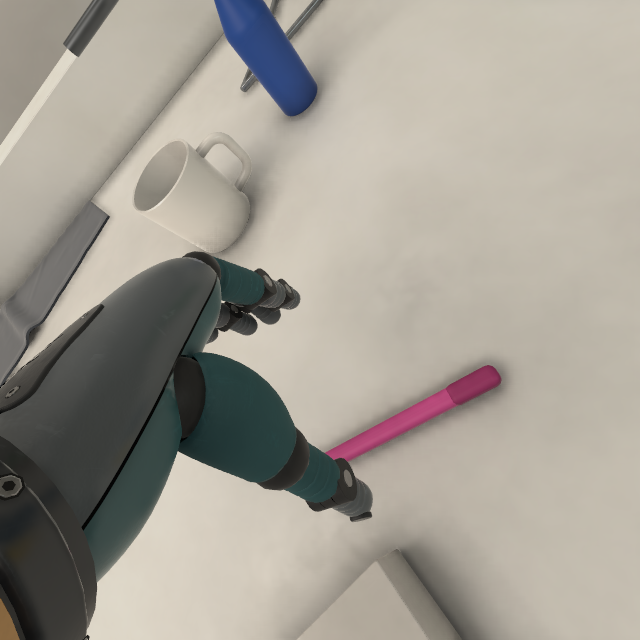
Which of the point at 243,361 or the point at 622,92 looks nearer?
the point at 622,92

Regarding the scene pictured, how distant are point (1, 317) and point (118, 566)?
68.9cm

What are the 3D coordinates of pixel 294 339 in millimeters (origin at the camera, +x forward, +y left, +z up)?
(332, 24, -18)

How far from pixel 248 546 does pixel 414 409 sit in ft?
0.59

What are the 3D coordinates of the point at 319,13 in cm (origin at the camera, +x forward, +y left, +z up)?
(49.2, 0.1, 42.0)

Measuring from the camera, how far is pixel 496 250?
0.851 feet

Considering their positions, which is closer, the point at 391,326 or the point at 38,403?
the point at 38,403

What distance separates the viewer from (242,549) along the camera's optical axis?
29.1 centimetres

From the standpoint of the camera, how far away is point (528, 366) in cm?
22.5

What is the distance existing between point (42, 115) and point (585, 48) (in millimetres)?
761

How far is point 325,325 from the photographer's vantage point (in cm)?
31.9

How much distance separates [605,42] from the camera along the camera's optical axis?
26.6 centimetres

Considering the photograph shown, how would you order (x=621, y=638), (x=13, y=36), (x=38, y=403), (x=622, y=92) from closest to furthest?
(x=38, y=403) < (x=621, y=638) < (x=622, y=92) < (x=13, y=36)

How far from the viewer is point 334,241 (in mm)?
345

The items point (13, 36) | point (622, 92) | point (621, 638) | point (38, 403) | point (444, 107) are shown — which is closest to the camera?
point (38, 403)

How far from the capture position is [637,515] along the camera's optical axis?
18.0cm

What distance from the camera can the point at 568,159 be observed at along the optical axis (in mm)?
253

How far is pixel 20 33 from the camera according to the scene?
81.9 centimetres

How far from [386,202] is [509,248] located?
0.385ft

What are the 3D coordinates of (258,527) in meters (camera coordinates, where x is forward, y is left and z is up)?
(0.290, 0.050, -0.168)

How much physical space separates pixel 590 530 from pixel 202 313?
0.22 m

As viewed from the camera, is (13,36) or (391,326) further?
(13,36)

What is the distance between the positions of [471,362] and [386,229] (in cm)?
13.8
